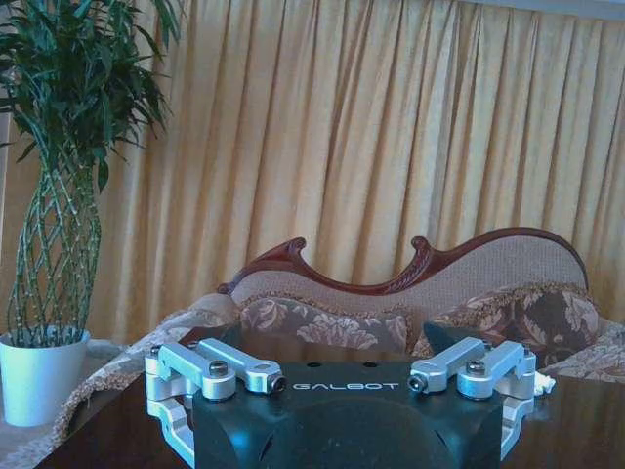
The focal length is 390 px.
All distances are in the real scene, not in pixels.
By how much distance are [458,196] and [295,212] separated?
38.78 inches

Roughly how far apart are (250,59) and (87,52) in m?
0.95

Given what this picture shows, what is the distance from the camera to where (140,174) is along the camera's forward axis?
7.412 ft

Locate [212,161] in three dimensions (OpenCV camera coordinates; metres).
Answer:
(-0.602, -0.459, 2.273)

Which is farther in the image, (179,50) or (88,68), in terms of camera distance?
(179,50)

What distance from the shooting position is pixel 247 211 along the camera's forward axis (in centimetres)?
229.1

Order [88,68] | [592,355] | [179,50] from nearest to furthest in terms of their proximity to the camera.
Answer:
[592,355] → [88,68] → [179,50]

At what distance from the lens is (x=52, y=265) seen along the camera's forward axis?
1.71m

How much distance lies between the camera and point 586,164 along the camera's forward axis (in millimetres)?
2289

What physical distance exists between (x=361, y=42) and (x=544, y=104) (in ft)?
3.78

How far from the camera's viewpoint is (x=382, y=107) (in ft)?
7.42

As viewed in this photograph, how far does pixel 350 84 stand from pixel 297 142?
45.7 centimetres

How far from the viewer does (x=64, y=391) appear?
5.409ft

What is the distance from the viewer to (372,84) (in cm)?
226.1

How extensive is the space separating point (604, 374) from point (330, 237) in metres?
1.45

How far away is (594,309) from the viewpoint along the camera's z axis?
5.002 ft

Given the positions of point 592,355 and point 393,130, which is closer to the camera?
point 592,355

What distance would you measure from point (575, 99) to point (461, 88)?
2.243 ft

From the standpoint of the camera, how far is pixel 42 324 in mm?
1725

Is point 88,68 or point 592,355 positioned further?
point 88,68

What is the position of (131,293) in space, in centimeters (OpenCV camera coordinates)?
(-109.2, 32.4, 228.9)

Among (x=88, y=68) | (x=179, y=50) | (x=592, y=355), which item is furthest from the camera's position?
(x=179, y=50)

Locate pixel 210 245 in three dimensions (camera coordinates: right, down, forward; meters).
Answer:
(-0.624, 0.038, 2.316)
